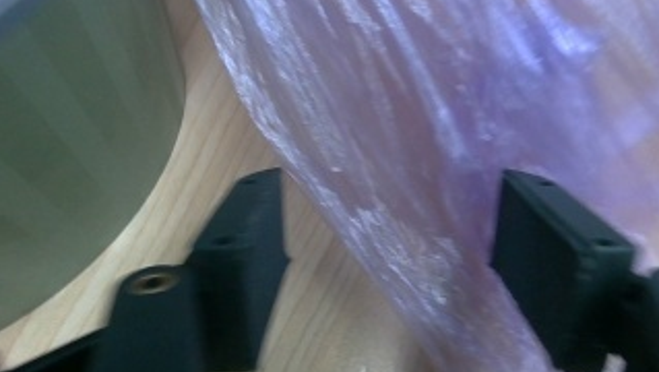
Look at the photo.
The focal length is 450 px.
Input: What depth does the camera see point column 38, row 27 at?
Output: Estimated at 0.08 m.
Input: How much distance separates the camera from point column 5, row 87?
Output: The camera is 0.08 m from point column 5, row 87.
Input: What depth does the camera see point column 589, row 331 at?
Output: Depth: 0.07 m.
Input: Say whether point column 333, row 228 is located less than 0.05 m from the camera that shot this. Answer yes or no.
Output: no
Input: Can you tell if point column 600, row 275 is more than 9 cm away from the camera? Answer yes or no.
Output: no
